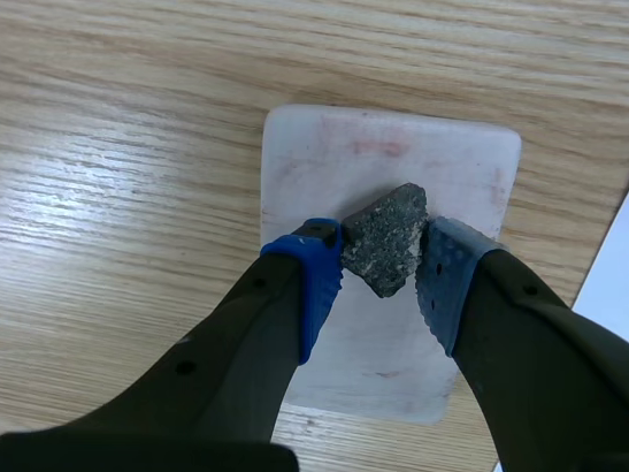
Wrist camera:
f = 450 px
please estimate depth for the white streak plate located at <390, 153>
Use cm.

It's 11.3 cm away.

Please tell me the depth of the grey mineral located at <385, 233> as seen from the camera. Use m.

It's about 0.128 m away.

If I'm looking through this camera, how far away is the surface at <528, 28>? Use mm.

Around 105 mm.

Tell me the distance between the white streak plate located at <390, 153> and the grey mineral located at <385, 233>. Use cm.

I get 2.5 cm.

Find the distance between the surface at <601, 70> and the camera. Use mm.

It's 107 mm away.

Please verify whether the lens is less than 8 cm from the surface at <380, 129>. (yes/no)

No.

